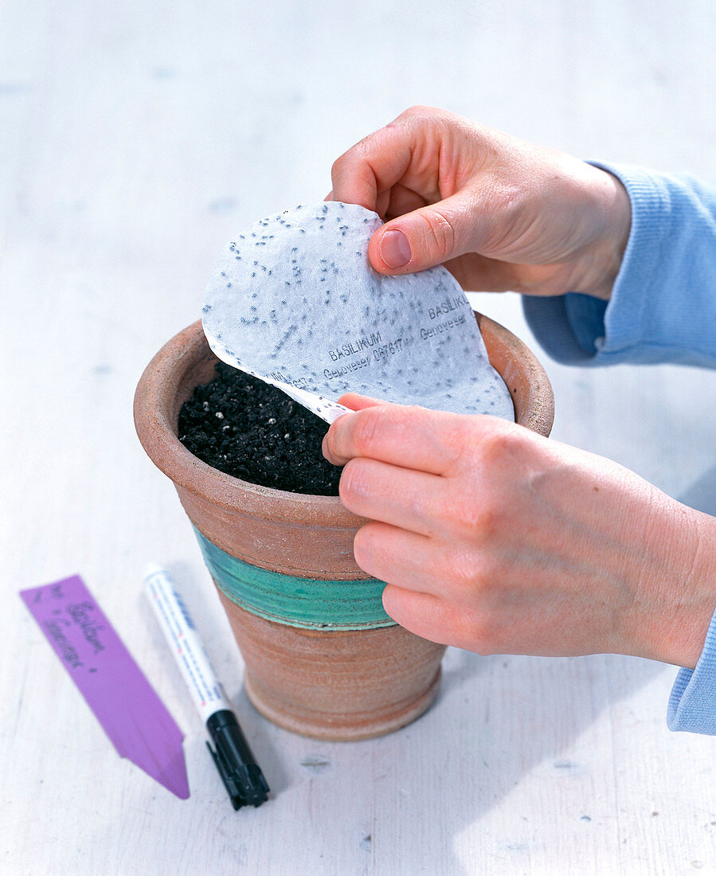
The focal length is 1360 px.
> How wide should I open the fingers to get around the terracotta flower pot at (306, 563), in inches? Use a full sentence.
The width of the terracotta flower pot at (306, 563) is 6.3 inches.
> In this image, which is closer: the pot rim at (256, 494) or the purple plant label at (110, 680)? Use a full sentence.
Of the pot rim at (256, 494) and the purple plant label at (110, 680), the lower depth value goes to the pot rim.
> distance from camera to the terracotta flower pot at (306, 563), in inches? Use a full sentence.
The estimated depth of the terracotta flower pot at (306, 563) from the camera is 17.9 inches.
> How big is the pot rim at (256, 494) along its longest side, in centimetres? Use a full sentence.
The estimate for the length of the pot rim at (256, 494) is 13.9 centimetres.
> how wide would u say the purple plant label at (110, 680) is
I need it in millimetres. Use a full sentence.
Edge to edge, the purple plant label at (110, 680) spans 25 millimetres.
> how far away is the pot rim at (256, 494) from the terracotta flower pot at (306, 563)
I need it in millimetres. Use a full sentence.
In the real scene, the terracotta flower pot at (306, 563) and the pot rim at (256, 494) are separated by 36 millimetres, point to point.
